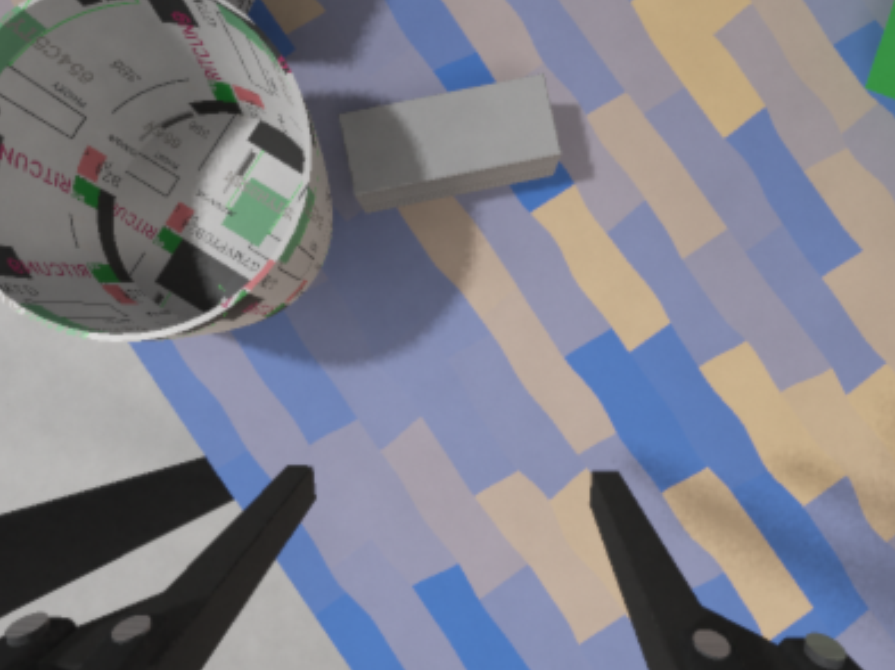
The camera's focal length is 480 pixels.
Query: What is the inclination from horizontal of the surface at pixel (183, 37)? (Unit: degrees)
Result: Approx. 81 deg
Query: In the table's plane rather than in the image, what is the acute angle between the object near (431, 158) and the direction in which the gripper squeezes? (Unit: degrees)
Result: Approx. 13 deg
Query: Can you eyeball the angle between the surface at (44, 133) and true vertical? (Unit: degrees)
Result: Approx. 10 deg
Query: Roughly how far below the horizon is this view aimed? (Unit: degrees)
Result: Approx. 84 deg
